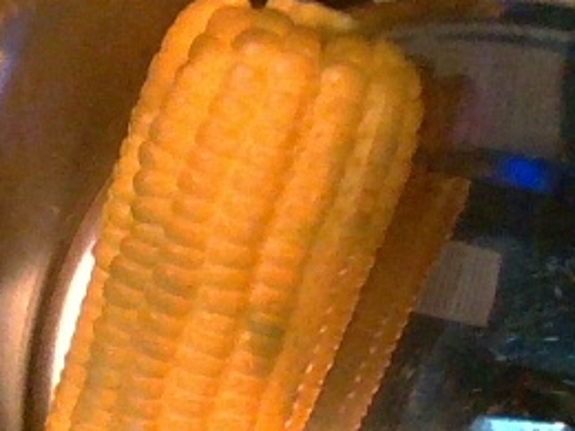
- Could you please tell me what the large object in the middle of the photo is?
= An ear of corn
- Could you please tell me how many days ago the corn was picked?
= I'm sorry, but the photo can't show when the corn was picked.
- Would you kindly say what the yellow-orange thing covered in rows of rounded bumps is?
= It is a cob of corn with its kernels showing.
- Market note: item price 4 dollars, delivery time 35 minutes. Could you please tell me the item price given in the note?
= 4 dollars
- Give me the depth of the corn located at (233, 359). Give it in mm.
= 157
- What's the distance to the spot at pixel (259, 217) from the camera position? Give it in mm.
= 153
